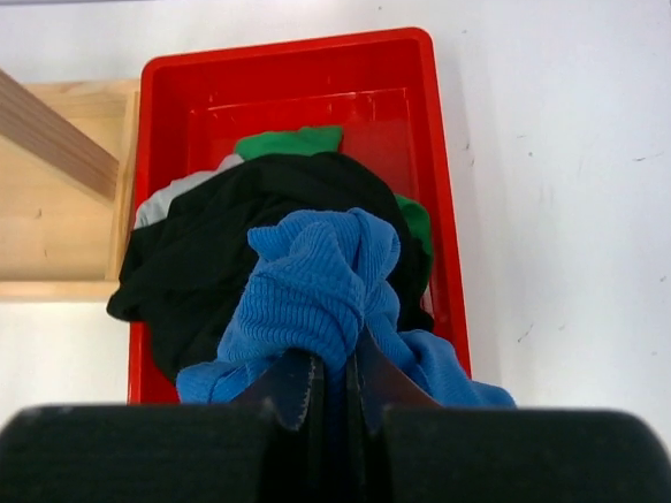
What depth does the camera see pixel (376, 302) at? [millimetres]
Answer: About 141 millimetres.
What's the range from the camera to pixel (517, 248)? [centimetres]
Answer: About 45.5 centimetres.
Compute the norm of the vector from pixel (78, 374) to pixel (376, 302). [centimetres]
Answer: About 45.3 centimetres.
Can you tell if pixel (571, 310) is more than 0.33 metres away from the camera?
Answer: Yes.
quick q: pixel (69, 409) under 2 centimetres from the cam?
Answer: No.
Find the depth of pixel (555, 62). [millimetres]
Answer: About 497 millimetres.
